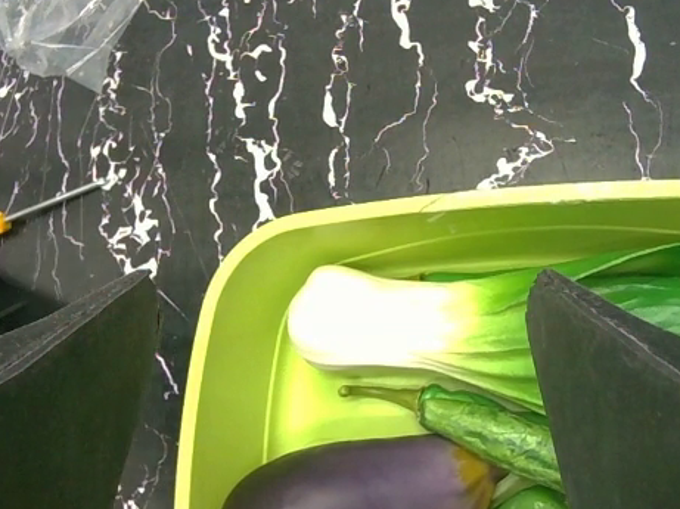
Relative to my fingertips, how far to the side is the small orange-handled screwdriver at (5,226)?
From here, 26.5 centimeters to the left.
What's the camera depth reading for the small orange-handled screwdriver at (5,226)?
Around 49.9 centimeters.
